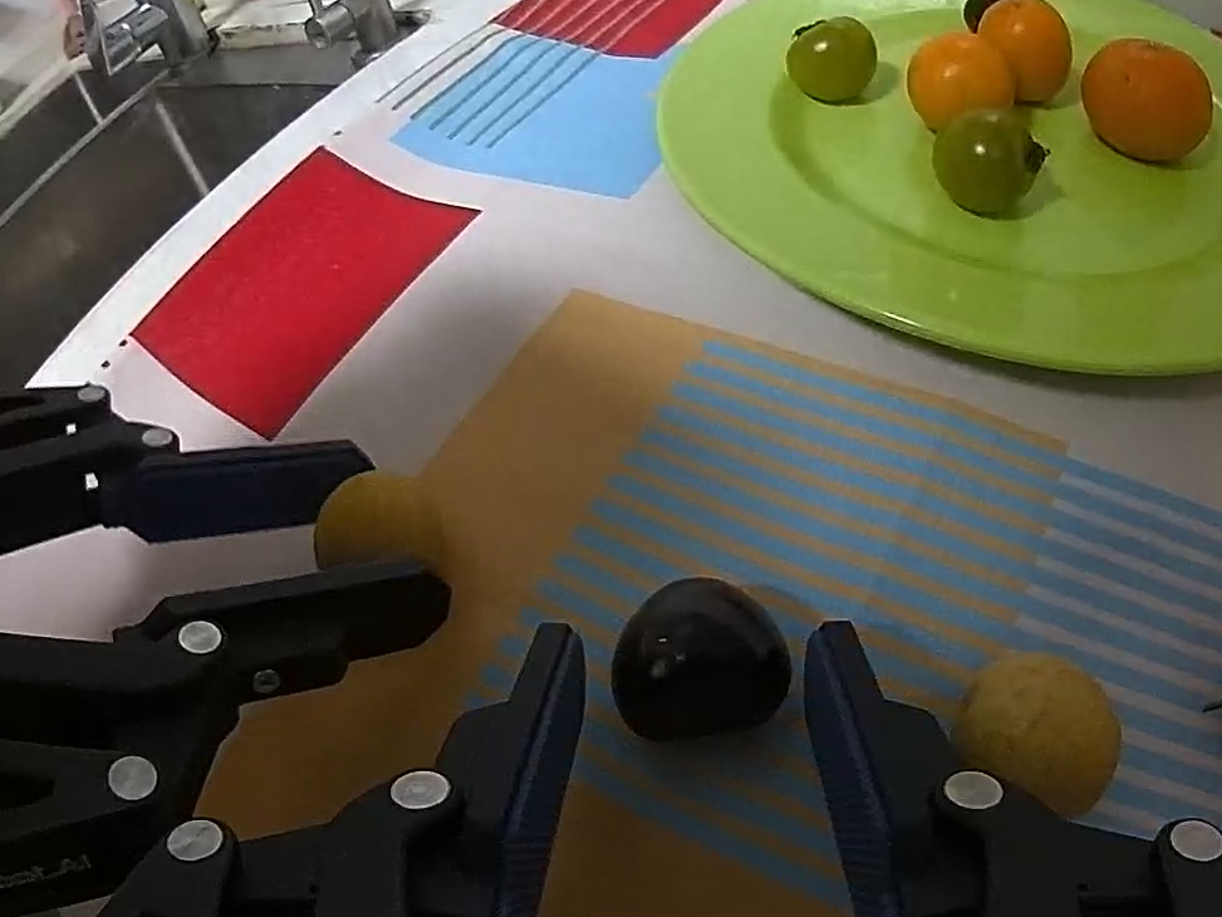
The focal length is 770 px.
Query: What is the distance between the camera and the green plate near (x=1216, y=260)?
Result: Around 0.164 metres.
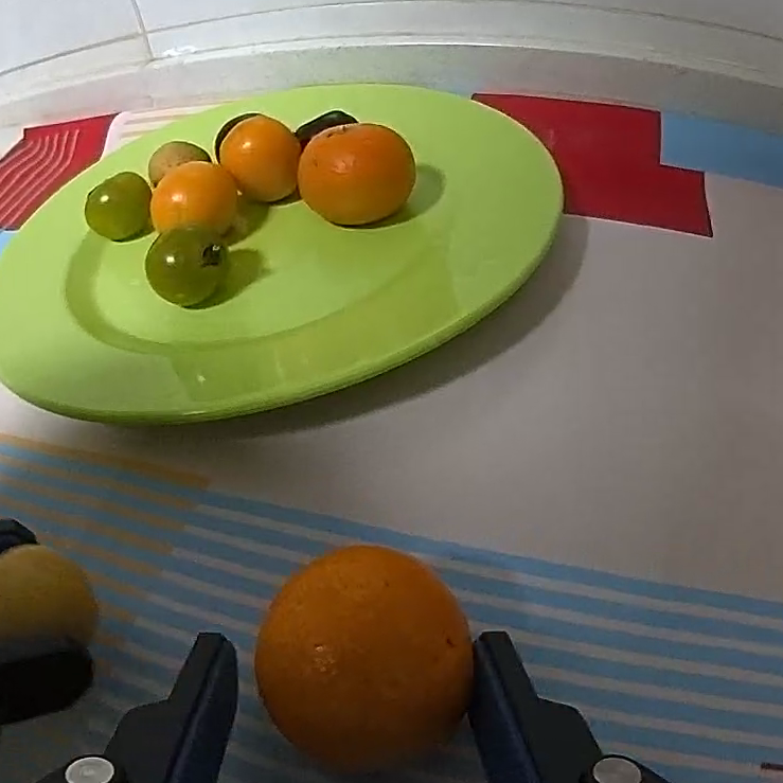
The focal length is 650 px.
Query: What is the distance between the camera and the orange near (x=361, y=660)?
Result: Around 0.099 metres.
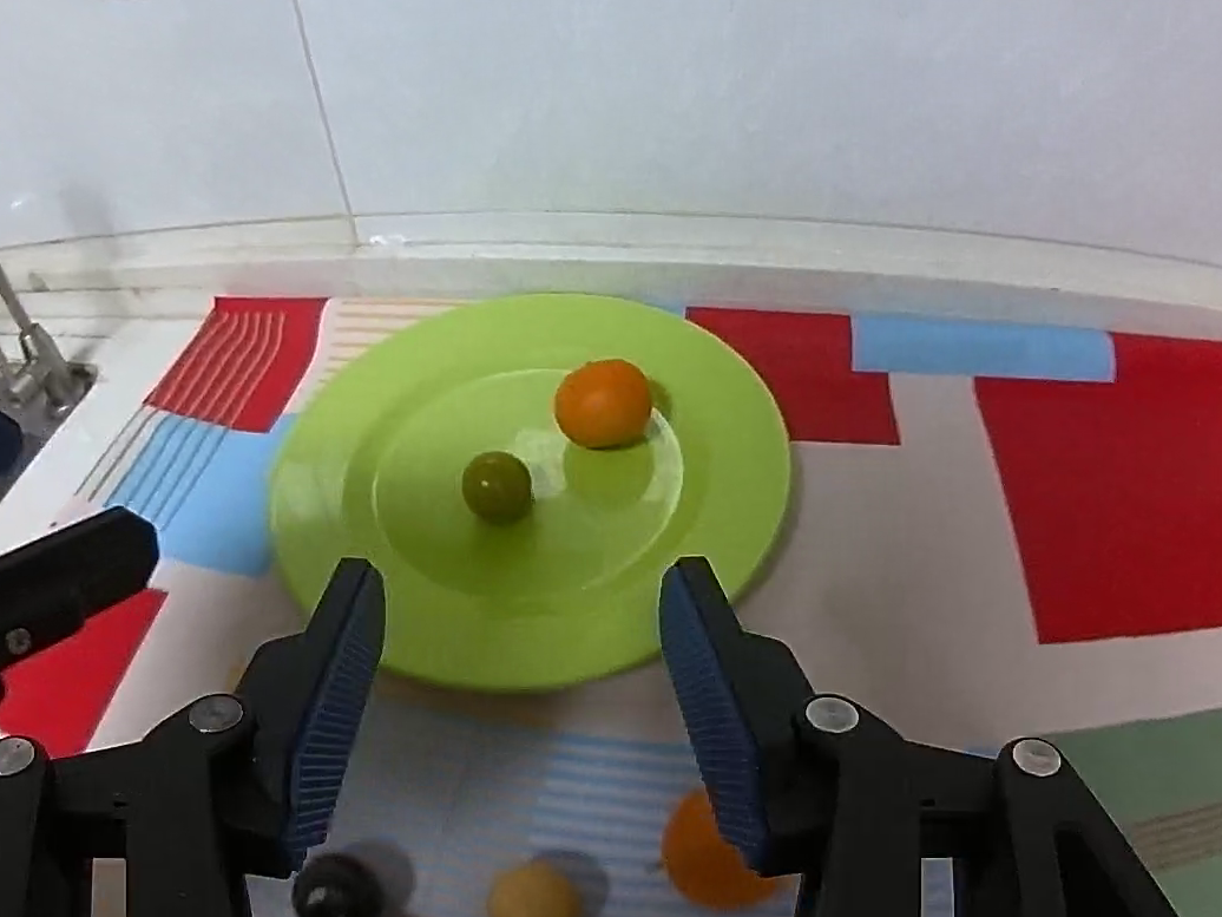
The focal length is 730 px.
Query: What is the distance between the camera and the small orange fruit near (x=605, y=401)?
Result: Around 0.294 metres.
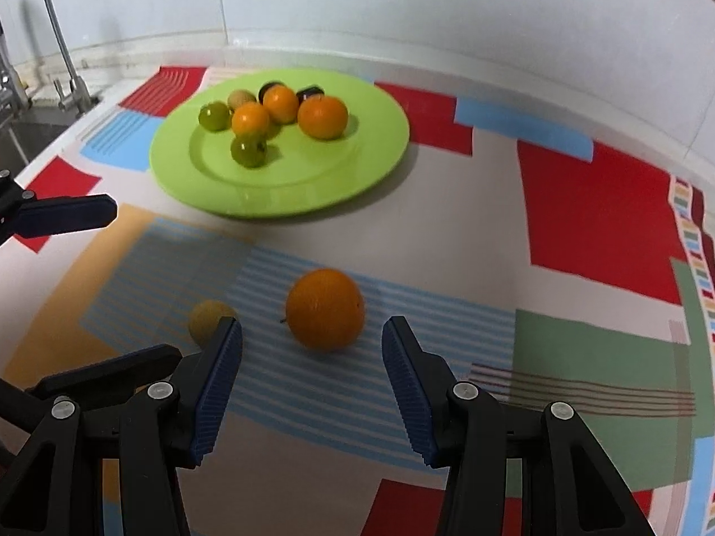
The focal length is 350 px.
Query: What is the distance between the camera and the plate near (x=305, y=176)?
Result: Around 0.253 metres.
